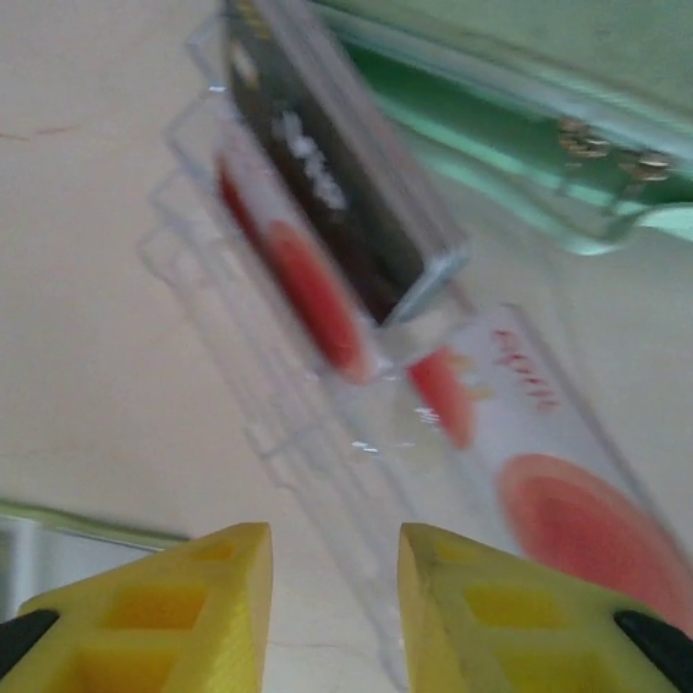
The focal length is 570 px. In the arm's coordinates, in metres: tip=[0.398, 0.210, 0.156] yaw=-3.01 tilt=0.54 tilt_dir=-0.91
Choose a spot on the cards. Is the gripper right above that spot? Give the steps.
Cards: pixel (591, 507)
Spot straight below the gripper: (432, 429)
Gap right in the image: about 0.045 m
Gap up in the image: about 0.001 m
Image right, in the arm's axes = (cos(yaw), sin(yaw)) = (cos(-3.01), sin(-3.01)) = (-0.991, -0.131)
Image up, in the arm's axes = (-sin(yaw), cos(yaw)) = (0.131, -0.991)
Move = gap right * image right + gap up * image up = 0.045 * (-0.991, -0.131) + 0.001 * (0.131, -0.991) = (-0.044, -0.007) m
Goal = tip + move = (0.398, 0.210) + (-0.044, -0.007) = (0.354, 0.203) m
Distance to move = sqrt((-0.044)^2 + (-0.007)^2) = 0.045 m
Lined up (within 0.02 m)? 0.045 >= 0.02, so no
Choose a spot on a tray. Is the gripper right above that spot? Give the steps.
Tray: pixel (288, 419)
Spot straight below the gripper: (432, 429)
Gap right in the image: about -0.060 m
Gap up in the image: about 0.001 m
Image right, in the arm's axes = (cos(yaw), sin(yaw)) = (cos(-3.01), sin(-3.01)) = (-0.991, -0.131)
Image up, in the arm's axes = (-sin(yaw), cos(yaw)) = (0.131, -0.991)
Move = gap right * image right + gap up * image up = -0.060 * (-0.991, -0.131) + 0.001 * (0.131, -0.991) = (0.060, 0.007) m
Goal = tip + move = (0.398, 0.210) + (0.060, 0.007) = (0.458, 0.217) m
Distance to move = sqrt(0.060^2 + 0.007^2) = 0.060 m
Lined up (within 0.02 m)? 0.060 >= 0.02, so no
